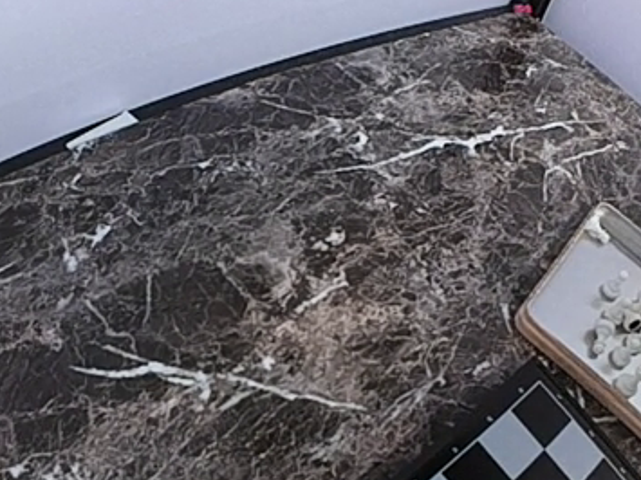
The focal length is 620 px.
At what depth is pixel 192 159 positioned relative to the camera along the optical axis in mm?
447

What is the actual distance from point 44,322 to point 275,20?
33.2cm

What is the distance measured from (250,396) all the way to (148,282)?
98 mm

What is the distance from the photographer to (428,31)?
62.8 centimetres

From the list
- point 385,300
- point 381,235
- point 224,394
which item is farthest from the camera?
point 381,235

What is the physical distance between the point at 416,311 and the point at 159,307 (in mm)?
163

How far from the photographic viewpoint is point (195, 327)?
0.362m

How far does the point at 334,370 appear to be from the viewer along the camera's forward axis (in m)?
0.362

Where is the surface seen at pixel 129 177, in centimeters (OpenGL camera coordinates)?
(-13.5, 4.6, -42.6)

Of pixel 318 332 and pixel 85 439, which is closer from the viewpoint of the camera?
pixel 85 439

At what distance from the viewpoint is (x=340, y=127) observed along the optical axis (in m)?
0.501

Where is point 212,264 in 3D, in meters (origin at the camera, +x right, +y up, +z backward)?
(-0.069, -0.015, -0.392)

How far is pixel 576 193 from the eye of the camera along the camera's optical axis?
0.512m

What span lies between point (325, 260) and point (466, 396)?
0.127 m

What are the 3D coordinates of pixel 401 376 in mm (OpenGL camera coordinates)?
(50, -82, -367)

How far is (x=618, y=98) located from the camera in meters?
0.638

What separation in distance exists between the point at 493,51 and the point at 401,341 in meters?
0.391

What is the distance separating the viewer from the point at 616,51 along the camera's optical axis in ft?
2.332

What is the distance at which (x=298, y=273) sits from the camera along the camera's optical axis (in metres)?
0.401

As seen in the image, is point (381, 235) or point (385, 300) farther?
point (381, 235)

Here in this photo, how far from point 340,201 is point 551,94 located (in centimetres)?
30.1

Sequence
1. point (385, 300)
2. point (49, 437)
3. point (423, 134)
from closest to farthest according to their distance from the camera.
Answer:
point (49, 437) < point (385, 300) < point (423, 134)

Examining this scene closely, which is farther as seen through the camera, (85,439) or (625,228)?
(625,228)
